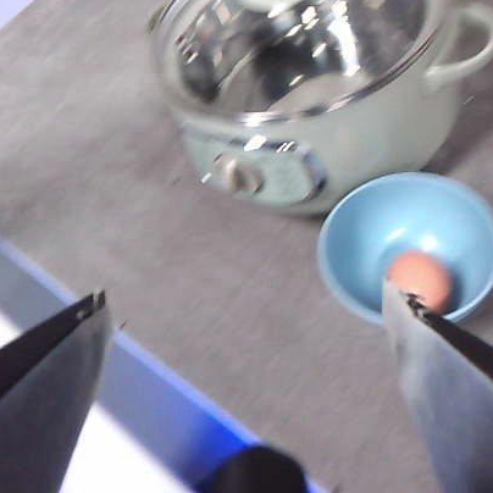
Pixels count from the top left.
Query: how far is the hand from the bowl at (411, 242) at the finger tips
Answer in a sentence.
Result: From the fingertips, the distance to the bowl comes to 12.4 inches.
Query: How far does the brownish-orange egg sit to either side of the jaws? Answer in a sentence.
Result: With respect to the gripper tips, the lateral displacement of the brownish-orange egg is 4.6 inches to the right.
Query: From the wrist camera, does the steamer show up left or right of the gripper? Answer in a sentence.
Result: To bring the tool in line with the steamer, nudge it right.
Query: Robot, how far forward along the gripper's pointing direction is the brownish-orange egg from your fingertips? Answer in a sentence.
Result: For the fingertips to be even with the brownish-orange egg, the arm must advance 8.5 inches.
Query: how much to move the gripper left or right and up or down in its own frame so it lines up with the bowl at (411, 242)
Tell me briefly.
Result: You'd move 4.9 inches to the right and 4.4 inches down.
